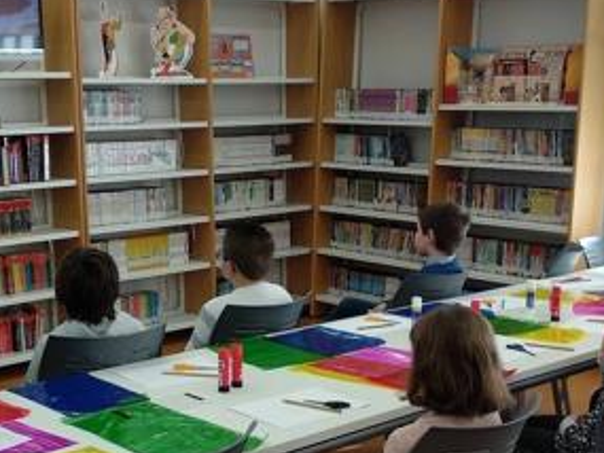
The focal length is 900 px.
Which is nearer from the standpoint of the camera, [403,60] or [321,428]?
[321,428]

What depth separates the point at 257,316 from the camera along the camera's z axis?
3.34 m

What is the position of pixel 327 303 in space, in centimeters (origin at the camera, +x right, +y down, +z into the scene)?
(19, 60, 703)

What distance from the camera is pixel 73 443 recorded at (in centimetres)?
218

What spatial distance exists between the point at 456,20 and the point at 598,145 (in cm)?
125

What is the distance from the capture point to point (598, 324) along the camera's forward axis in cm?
354

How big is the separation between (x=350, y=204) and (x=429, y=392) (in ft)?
15.0

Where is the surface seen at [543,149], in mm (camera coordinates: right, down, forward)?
(1459, -475, 5592)

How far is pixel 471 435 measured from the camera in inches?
81.5

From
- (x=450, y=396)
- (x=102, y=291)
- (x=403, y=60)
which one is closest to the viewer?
(x=450, y=396)

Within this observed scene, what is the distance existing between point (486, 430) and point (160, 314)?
169 inches

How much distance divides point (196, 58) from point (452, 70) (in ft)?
5.57

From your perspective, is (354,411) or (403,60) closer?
(354,411)

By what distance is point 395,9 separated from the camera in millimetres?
6622

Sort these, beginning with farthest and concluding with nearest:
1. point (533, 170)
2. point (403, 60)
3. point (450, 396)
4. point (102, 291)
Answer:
point (403, 60)
point (533, 170)
point (102, 291)
point (450, 396)

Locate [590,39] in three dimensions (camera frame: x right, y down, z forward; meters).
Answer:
(1.65, -1.09, 5.30)

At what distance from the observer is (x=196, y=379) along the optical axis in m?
2.72

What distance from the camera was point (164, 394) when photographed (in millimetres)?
2576

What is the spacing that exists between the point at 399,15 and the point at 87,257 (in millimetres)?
4212

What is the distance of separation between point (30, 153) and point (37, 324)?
107 centimetres

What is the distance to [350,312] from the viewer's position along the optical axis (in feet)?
13.1

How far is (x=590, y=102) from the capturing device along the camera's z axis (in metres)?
5.40
